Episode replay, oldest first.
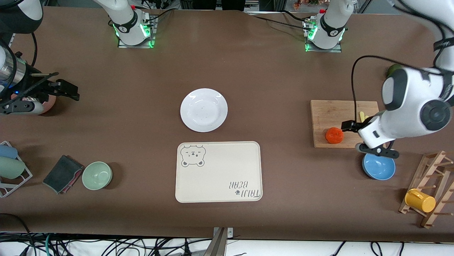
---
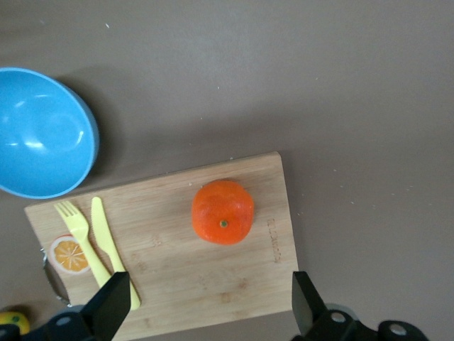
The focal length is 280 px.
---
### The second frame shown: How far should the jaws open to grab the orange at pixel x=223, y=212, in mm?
about 68 millimetres

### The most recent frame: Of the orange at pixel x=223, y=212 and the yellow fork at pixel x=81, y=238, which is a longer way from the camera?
the yellow fork

